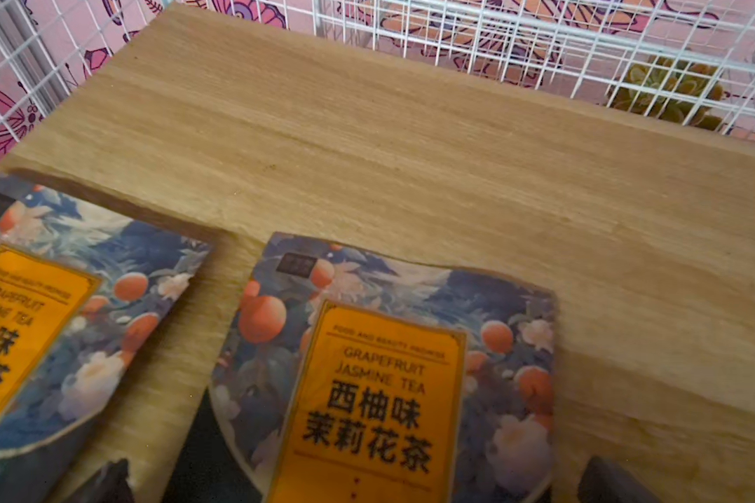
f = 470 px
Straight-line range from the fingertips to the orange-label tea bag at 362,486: 0.3cm.
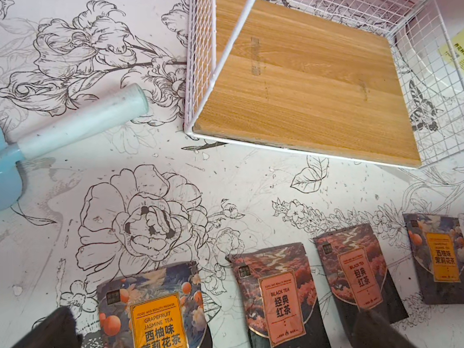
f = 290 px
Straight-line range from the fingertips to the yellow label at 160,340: 13.6cm.
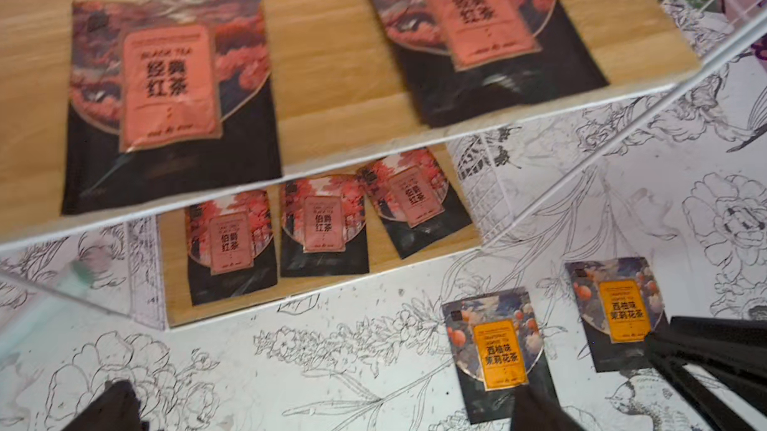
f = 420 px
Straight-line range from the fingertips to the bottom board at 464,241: 32.2cm.
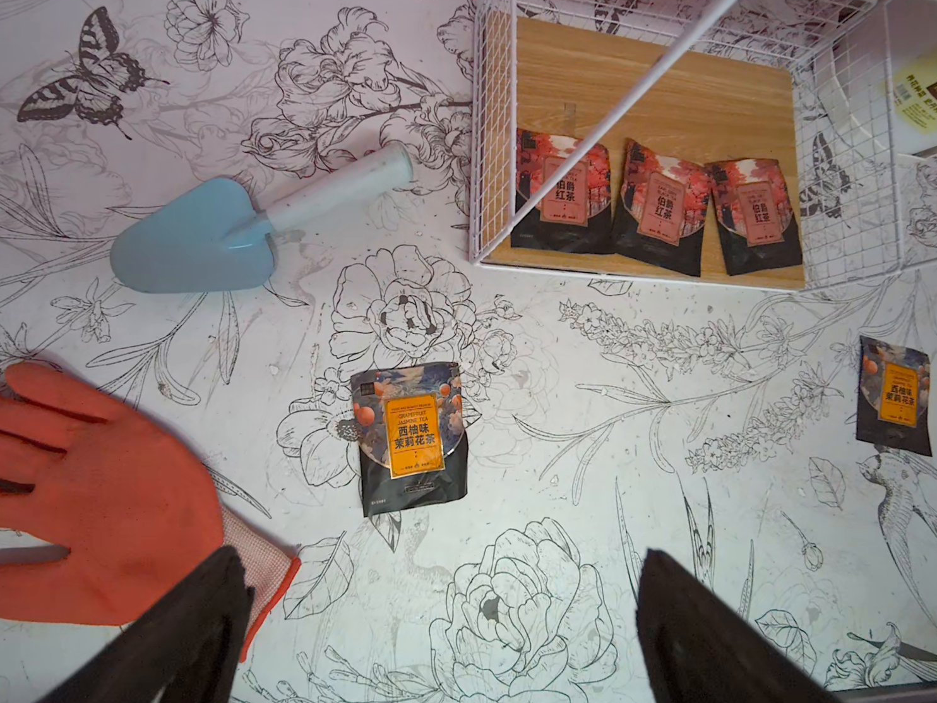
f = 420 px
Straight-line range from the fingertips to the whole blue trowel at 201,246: 26.7cm.
